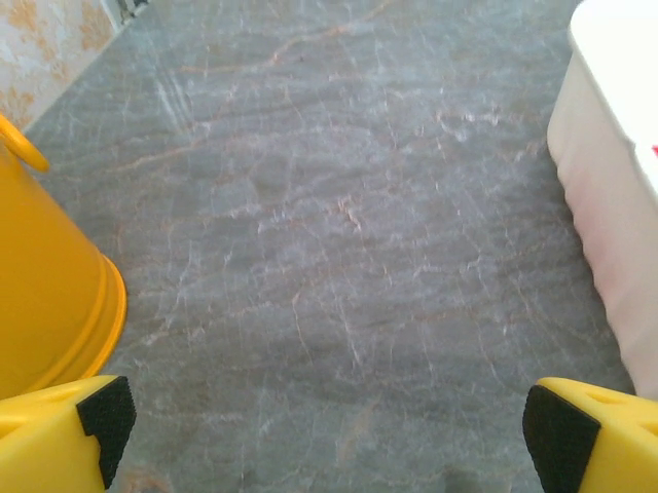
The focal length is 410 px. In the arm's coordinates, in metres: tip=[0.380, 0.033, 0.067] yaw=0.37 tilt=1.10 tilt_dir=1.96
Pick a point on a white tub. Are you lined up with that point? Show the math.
White tub: pixel (604, 120)
Where the gripper would land if lowered straight down: (337, 448)
Gap right in the image ≈ 0.099 m
Gap up in the image ≈ 0.094 m
Image right, in the arm's axes = (cos(yaw), sin(yaw)) = (cos(0.37), sin(0.37)) = (0.932, 0.362)
Image up, in the arm's axes = (-sin(yaw), cos(yaw)) = (-0.362, 0.932)
Move = gap right · image right + gap up · image up = 0.099 · (0.932, 0.362) + 0.094 · (-0.362, 0.932) = (0.058, 0.123) m
New position = tip + move = (0.380, 0.033) + (0.058, 0.123) = (0.438, 0.156) m
Length of the move = √(0.058² + 0.123²) = 0.136 m
Lined up (within 0.02 m)? 0.136 ≥ 0.02, so no
